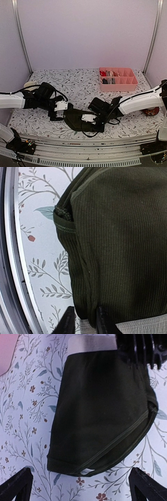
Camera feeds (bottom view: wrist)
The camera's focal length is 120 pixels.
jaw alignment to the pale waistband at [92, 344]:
1.9cm right / 12.1cm up.
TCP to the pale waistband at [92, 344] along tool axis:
15.5cm.
